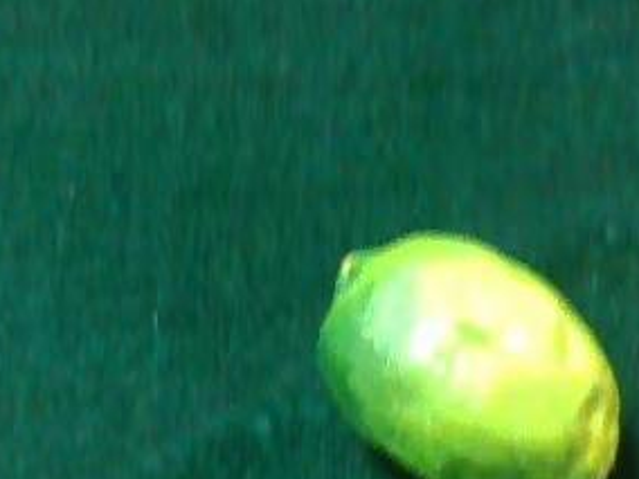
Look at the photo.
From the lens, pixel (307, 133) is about 17.5 inches away.
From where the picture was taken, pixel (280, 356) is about 15.9 inches away.
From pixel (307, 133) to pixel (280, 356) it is 3.2 inches.
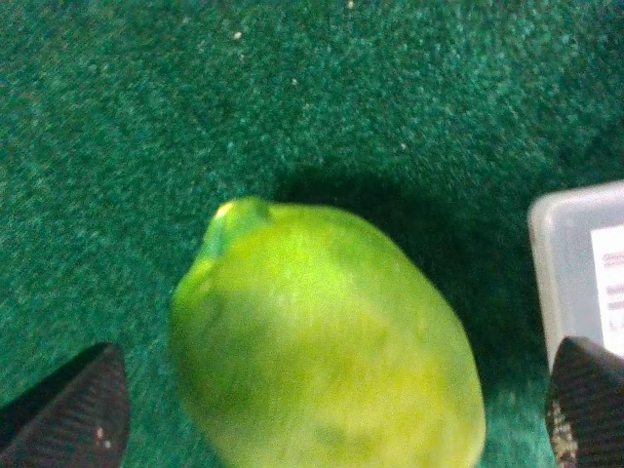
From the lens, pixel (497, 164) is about 6.4 inches away.
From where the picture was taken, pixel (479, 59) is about 6.2 inches away.
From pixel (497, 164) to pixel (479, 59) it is 1.1 inches.
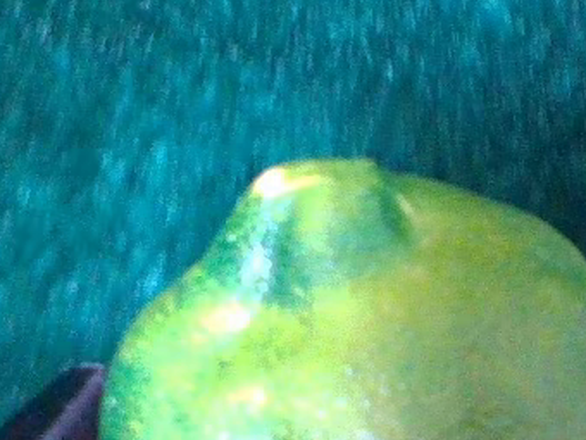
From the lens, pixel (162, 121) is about 7.5 inches away.
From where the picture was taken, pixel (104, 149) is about 7.6 inches away.
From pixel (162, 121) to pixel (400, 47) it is 1.8 inches.
